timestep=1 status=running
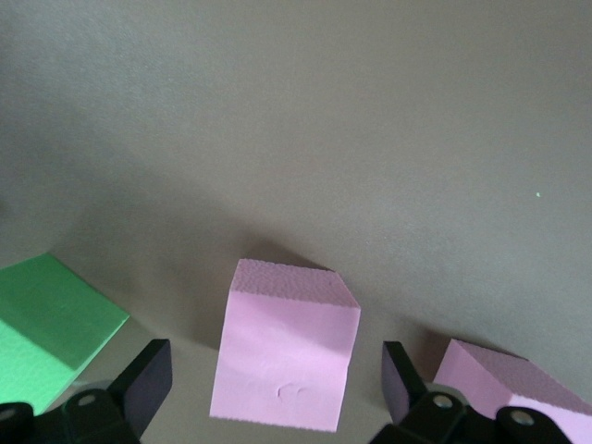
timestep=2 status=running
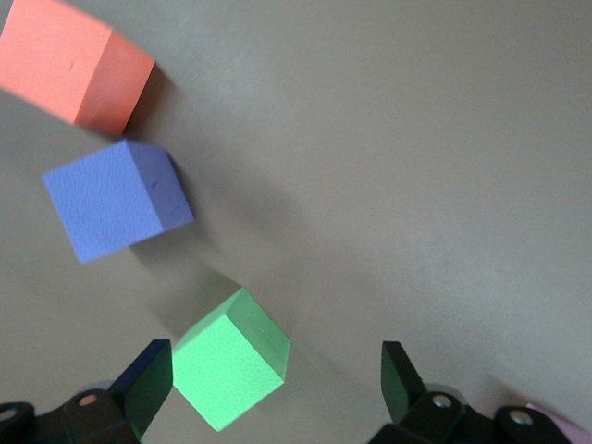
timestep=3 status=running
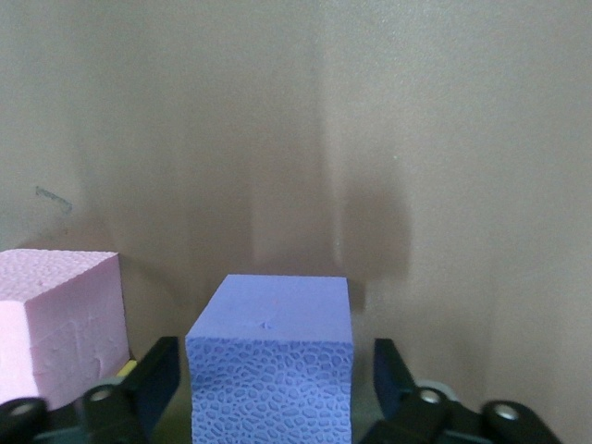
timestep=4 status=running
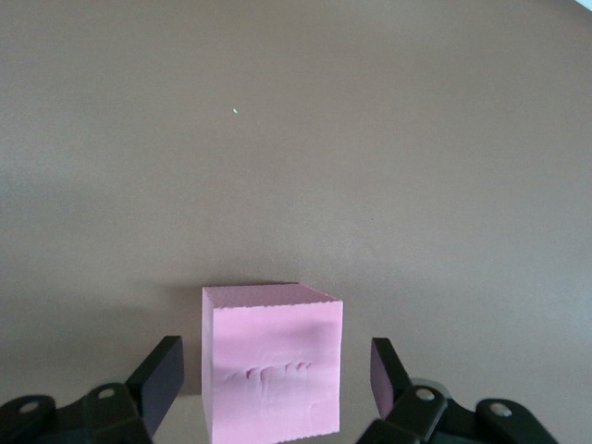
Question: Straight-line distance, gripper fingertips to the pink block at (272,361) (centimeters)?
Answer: 0.6 cm

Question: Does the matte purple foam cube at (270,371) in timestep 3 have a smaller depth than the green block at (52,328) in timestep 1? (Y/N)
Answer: Y

